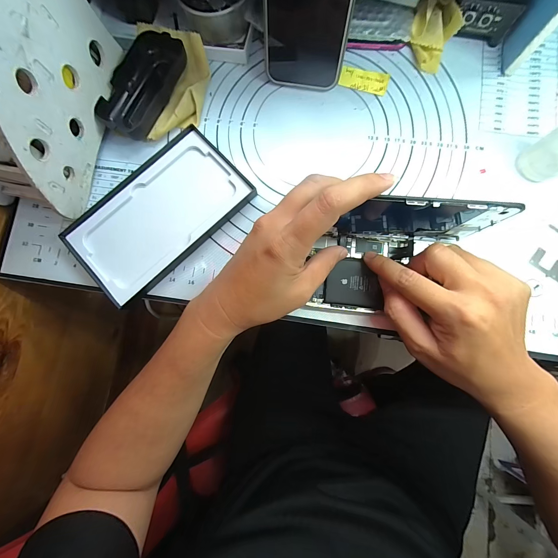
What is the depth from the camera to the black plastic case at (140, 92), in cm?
26.7
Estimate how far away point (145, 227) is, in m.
0.251
